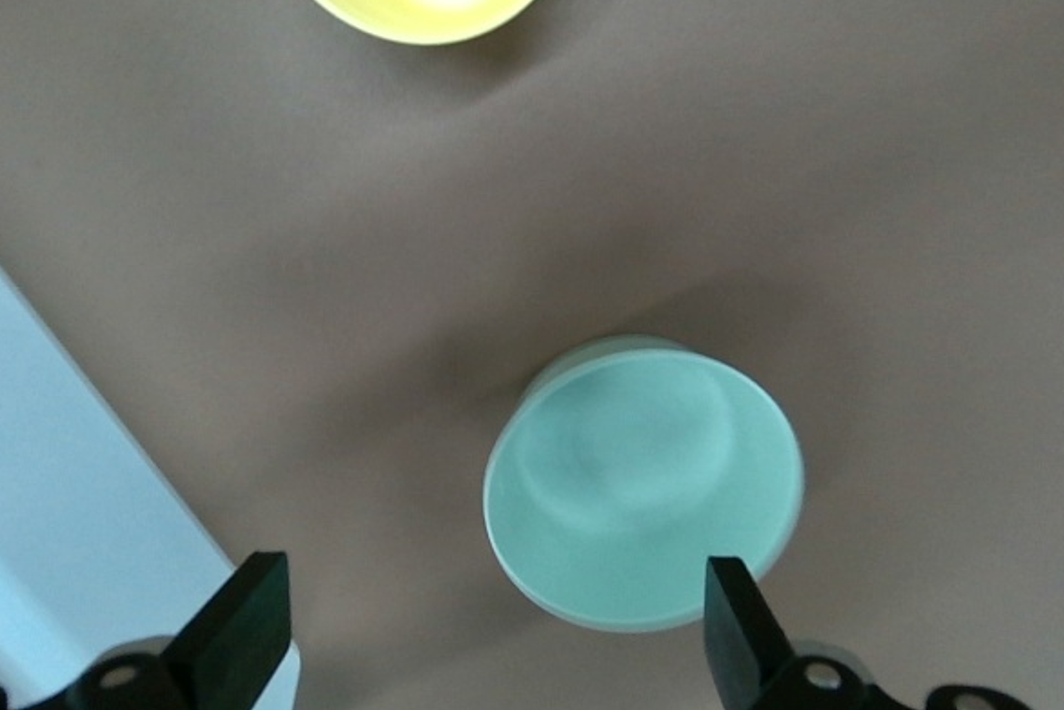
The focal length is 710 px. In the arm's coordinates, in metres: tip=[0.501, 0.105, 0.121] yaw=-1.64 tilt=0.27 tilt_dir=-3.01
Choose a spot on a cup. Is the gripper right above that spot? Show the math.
Cup: pixel (641, 462)
Where the gripper would land: (501, 341)
Gap right in the picture ≈ 0.060 m
Gap up in the picture ≈ -0.061 m
Picture right, in the arm's axes = (cos(yaw), sin(yaw)) = (cos(-1.64), sin(-1.64)) = (-0.069, -0.998)
Picture up, in the arm's axes = (-sin(yaw), cos(yaw)) = (0.998, -0.069)
Move = gap right * picture right + gap up * picture up = 0.060 * (-0.069, -0.998) + (-0.061) * (0.998, -0.069) = (-0.065, -0.056) m
New position = tip + move = (0.501, 0.105) + (-0.065, -0.056) = (0.436, 0.049) m
Distance to move = sqrt((-0.065)^2 + (-0.056)^2) = 0.086 m
Lined up (within 0.02 m)? 0.086 >= 0.02, so no
